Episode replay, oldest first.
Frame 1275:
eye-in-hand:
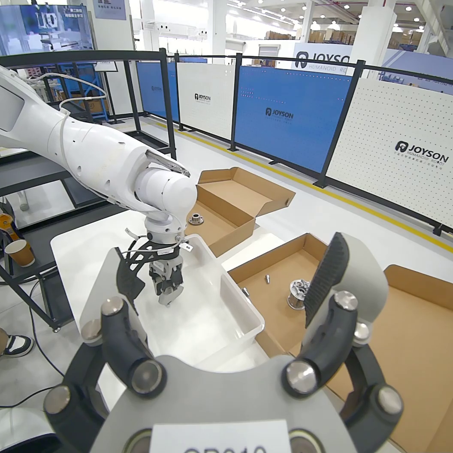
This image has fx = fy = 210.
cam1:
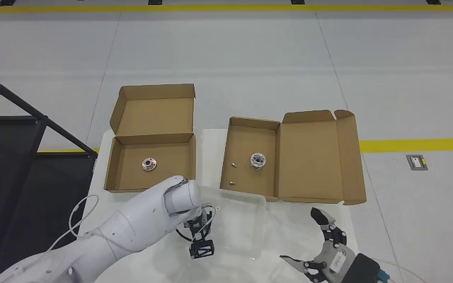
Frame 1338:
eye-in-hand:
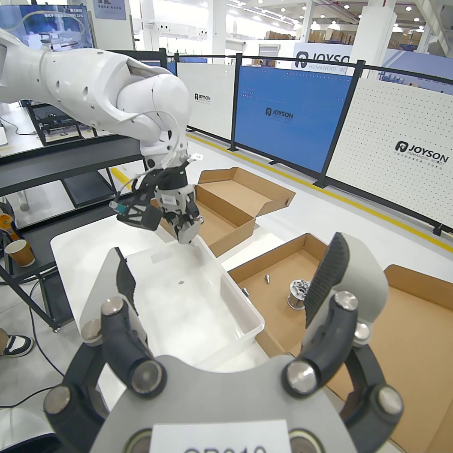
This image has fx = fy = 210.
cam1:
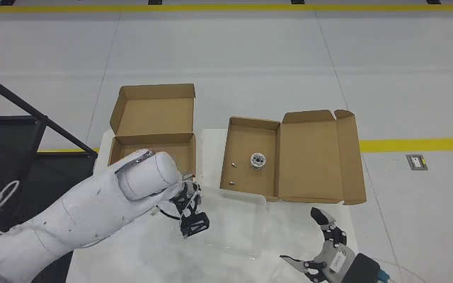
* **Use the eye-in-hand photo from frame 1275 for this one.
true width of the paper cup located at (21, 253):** 4.2 inches
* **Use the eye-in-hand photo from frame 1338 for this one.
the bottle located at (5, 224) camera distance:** 28.7 inches
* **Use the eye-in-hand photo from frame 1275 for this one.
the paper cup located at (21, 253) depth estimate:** 28.6 inches
